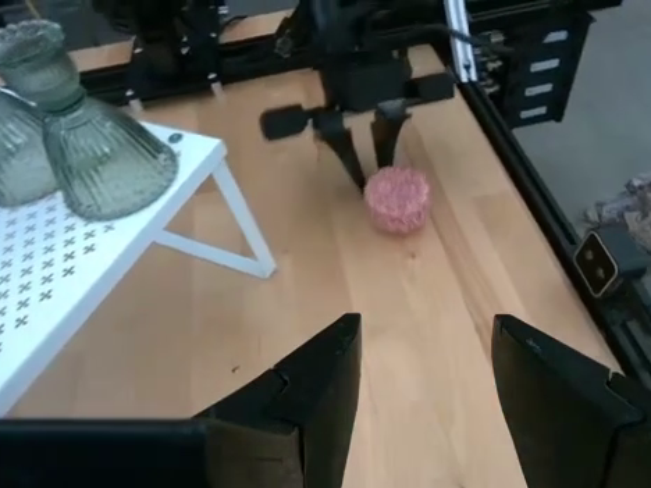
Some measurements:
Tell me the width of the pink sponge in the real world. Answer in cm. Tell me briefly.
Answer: Best guess: 5.9 centimetres.
